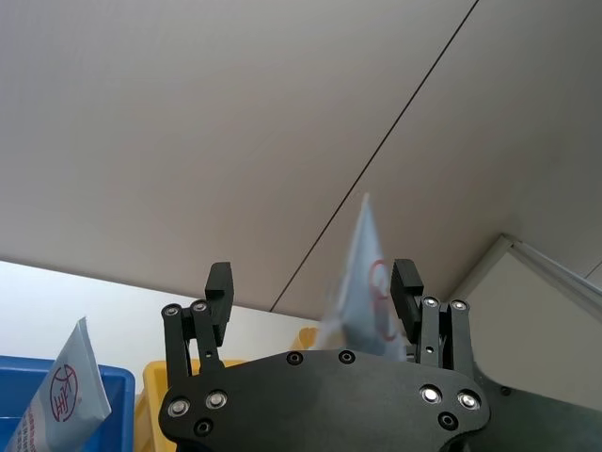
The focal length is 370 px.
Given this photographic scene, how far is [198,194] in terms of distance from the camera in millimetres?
564

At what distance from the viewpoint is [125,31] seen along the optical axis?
0.419 metres

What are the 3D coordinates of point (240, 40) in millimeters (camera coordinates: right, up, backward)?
(-73, 230, -453)

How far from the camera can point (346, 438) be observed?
0.097 metres

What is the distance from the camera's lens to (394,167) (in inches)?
24.52

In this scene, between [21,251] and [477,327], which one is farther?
[477,327]

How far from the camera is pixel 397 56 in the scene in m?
0.514

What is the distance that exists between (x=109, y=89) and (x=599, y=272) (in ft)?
4.033

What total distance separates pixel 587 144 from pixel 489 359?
473 millimetres

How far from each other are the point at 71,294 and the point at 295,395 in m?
0.544

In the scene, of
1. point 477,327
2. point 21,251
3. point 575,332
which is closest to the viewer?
point 21,251

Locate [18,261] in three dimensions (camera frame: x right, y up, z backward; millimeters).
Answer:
(-412, -50, -535)

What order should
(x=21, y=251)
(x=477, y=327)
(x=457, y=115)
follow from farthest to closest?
(x=477, y=327) > (x=457, y=115) > (x=21, y=251)

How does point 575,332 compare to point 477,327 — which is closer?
point 575,332

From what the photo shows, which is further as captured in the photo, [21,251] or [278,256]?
[278,256]

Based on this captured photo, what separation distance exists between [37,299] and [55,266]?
2.86 inches

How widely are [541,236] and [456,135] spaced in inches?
16.56

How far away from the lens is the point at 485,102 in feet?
1.949

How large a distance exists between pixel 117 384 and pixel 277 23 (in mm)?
459

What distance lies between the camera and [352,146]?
0.582 m

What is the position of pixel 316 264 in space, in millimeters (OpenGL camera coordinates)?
(32, -72, -722)

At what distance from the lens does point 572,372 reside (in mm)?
658

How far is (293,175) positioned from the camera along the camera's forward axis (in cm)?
59.1
